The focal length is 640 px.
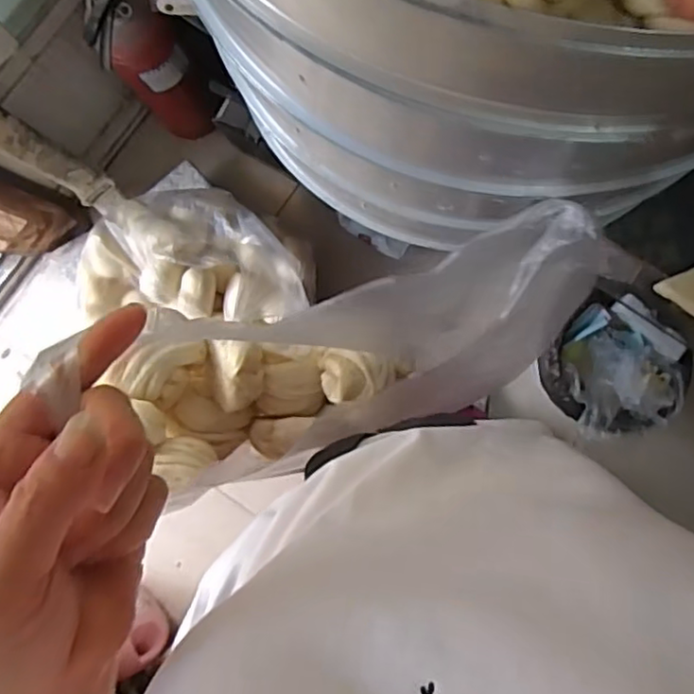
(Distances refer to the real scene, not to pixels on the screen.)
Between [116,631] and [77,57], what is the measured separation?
3.565ft

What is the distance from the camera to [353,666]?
0.755 feet

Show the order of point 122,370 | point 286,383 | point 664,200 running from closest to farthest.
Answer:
point 122,370
point 286,383
point 664,200

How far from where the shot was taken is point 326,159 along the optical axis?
678mm

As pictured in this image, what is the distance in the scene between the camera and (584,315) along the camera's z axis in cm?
109.4

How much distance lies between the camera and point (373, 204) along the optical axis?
0.73 m

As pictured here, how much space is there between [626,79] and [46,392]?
523 mm

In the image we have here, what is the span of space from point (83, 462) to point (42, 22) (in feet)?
3.30

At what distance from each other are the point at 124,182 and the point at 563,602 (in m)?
1.37

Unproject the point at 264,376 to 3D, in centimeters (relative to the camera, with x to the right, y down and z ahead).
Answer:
(-8.2, 2.5, 69.6)

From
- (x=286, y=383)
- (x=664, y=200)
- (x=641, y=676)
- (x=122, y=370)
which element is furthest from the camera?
(x=664, y=200)

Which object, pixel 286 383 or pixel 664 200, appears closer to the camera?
pixel 286 383

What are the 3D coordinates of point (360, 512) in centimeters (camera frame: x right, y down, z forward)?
(1.0, 8.3, 34.6)

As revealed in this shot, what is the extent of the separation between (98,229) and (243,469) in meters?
0.65

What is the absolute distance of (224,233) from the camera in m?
1.05

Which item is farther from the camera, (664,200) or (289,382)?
(664,200)

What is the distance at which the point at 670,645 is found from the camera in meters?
0.20

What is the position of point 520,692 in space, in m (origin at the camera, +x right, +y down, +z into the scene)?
(0.056, 0.105, 0.207)

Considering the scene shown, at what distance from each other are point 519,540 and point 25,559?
0.575 feet

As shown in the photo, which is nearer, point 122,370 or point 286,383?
point 122,370

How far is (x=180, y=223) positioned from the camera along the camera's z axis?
41.77 inches

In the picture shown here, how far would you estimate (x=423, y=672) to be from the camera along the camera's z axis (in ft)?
0.73

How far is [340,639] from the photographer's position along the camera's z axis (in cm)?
23.8
